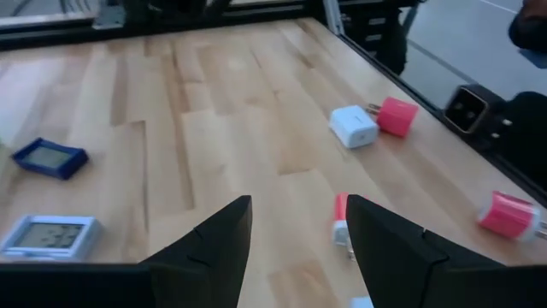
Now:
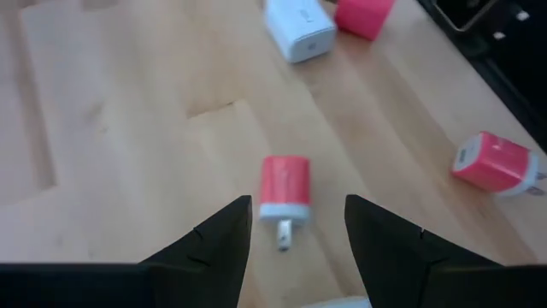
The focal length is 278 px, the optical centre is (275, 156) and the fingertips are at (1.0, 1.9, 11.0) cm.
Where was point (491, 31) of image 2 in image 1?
[489, 132]
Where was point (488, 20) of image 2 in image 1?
[485, 126]
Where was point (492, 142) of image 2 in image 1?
[500, 196]
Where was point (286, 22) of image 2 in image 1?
[346, 122]
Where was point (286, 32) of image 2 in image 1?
[346, 127]
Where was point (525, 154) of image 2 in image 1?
[527, 205]
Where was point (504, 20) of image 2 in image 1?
[495, 125]
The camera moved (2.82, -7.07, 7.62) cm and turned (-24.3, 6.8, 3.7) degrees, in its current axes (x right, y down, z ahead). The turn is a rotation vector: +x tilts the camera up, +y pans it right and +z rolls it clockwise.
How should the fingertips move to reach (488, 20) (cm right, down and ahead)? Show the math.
In image 1: (485, 126)
Lens distortion: small
Without the rotation = (485, 126) rotated by (24.3, -6.8, -3.7) degrees = (458, -13)
Parallax in y = -13 - 20 = -33 px
Pixels from centre = -13 - 156 = -169 px
Depth = (focal length * move down - pixels from centre * move ahead) / parallax = (278 * (-7.07) - (-169) * 7.62) / (-33) = (-1965.46 - (-1287.78)) / (-33) = -677.68 / (-33) = 20.5 cm
Right of the camera ≈ 15.9 cm
Down from the camera ≈ -10.2 cm
Offset = (right, down, depth) - fingertips = (15.9, -10.2, 20.5) - (1.0, 1.9, 11.0) = (14.9, -12.1, 9.5) cm
Between the fingers? no
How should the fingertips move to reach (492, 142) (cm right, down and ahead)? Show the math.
In image 1: (500, 196)
Lens distortion: small
Without the rotation = (500, 196) rotated by (24.3, -6.8, -3.7) degrees = (455, 64)
Parallax in y = 64 - 142 = -78 px
Pixels from centre = 64 - 156 = -92 px
Depth = (focal length * move down - pixels from centre * move ahead) / parallax = (278 * (-7.07) - (-92) * 7.62) / (-78) = (-1965.46 - (-701.04)) / (-78) = -1264.42 / (-78) = 16.2 cm
Right of the camera ≈ 12.8 cm
Down from the camera ≈ -0.8 cm
Offset = (right, down, depth) - fingertips = (12.8, -0.8, 16.2) - (1.0, 1.9, 11.0) = (11.8, -2.7, 5.2) cm
Between the fingers? no
